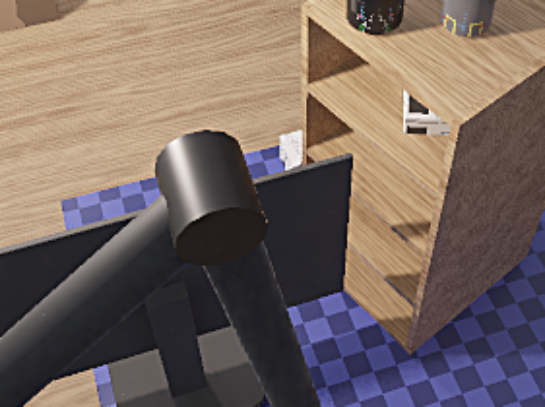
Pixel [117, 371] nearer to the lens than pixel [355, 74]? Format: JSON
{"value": false}

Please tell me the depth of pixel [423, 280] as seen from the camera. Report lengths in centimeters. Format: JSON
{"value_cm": 116.5}

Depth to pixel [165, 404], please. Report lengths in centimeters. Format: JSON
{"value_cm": 129.7}

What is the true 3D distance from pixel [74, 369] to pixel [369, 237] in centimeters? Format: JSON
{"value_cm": 47.1}

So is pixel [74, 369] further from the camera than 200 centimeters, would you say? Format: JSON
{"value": false}

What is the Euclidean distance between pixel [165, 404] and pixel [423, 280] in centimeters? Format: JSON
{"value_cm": 43.8}

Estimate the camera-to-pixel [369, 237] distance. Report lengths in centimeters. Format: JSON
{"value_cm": 130.3}

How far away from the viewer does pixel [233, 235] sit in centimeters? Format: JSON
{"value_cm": 58.3}

